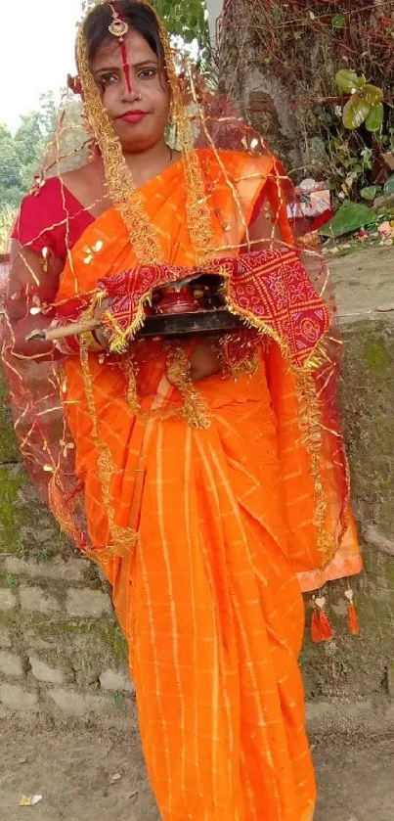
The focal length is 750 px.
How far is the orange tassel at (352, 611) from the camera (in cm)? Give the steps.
Edge pixels: (349, 588), (354, 635)
True size ≈ 14.5 cm
Size in pixels = √((354 − 349)² + (635 − 588)²) = 47 px
Distance from the camera = focal length × true size ÷ size in pixels = 750 × 14.5 ÷ 47 = 231.4 cm
